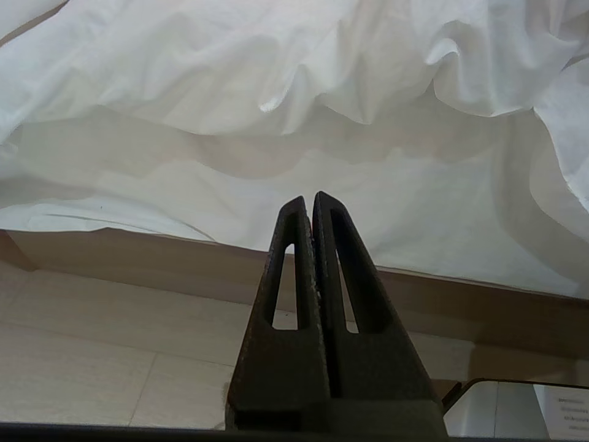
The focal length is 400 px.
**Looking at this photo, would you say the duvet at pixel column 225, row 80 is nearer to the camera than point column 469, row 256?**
Yes

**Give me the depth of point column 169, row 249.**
63.4 centimetres or so.

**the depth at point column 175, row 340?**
Its depth is about 73.9 centimetres.

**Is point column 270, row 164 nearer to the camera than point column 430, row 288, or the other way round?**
Point column 270, row 164 is closer to the camera.

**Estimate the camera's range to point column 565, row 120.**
32.4 centimetres, roughly.

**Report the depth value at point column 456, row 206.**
Depth: 42.9 centimetres.

